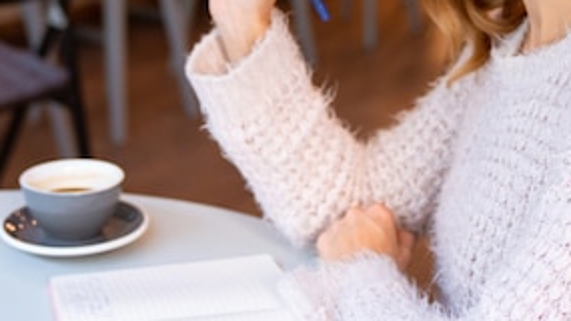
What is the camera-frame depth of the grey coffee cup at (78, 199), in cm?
110.9
